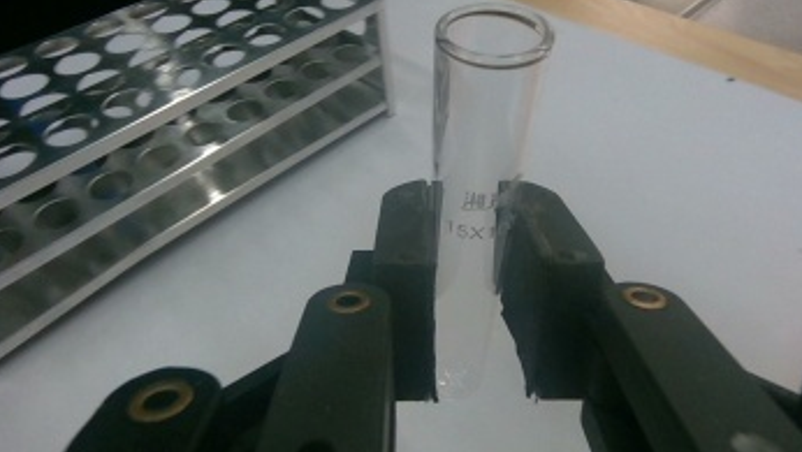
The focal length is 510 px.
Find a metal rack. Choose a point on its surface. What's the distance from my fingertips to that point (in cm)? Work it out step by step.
Where the fingertips would meet: pixel (470, 258), depth ≈ 11.2 cm
Metal rack: pixel (119, 128), depth ≈ 19.6 cm
Forward = object depth − fingertip depth = 19.6 − 11.2 = 8.4 cm
Right of the fingertips ≈ -13.0 cm
Down from the fingertips ≈ -4.6 cm
Total distance = √(forward² + right² + down²) = √(8.4² + (-13.0)² + (-4.6)²) = 16.1 cm
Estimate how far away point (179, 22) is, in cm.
24.9
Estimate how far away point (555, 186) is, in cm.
26.8
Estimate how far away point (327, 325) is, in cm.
6.8
